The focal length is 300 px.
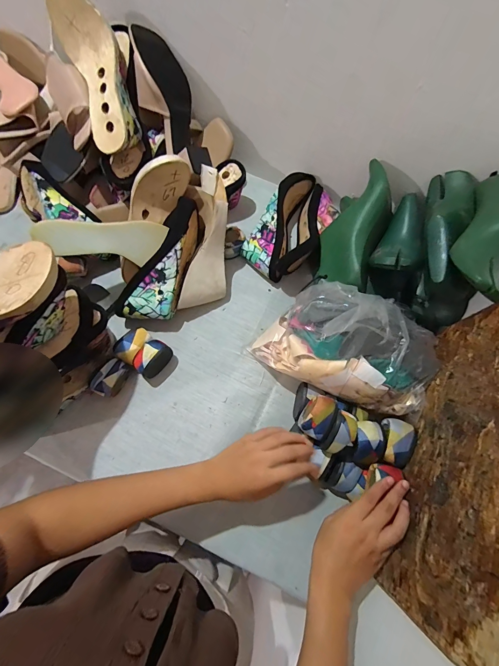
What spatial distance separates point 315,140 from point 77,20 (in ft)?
1.333

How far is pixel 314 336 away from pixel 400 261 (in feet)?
0.556

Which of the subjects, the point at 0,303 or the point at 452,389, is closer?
the point at 0,303

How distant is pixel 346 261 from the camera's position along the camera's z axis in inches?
19.43

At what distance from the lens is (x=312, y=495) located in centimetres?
48.3

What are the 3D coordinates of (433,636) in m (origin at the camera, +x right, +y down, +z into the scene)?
(0.166, 0.274, 0.273)

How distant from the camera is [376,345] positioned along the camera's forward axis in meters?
0.430

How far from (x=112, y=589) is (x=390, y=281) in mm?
547

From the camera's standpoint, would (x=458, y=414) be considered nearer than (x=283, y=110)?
Yes

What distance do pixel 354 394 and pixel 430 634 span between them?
25.3cm

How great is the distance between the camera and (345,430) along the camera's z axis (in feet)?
1.370

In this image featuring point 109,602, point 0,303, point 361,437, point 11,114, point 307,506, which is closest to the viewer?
point 109,602

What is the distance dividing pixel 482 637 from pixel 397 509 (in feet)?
0.455

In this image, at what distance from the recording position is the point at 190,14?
45.8 cm

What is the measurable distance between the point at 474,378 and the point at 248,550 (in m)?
0.394

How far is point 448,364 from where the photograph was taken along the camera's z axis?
434 millimetres

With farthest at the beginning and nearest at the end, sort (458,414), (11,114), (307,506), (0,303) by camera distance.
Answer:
(11,114) → (307,506) → (458,414) → (0,303)

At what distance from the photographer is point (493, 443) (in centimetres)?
30.1

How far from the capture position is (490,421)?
0.316 m

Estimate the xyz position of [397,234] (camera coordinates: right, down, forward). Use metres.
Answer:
(0.242, -0.161, 0.494)

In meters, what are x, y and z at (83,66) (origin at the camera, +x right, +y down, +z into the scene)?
(-0.264, -0.423, 0.480)

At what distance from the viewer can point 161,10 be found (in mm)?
470

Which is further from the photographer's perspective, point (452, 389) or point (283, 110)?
point (283, 110)
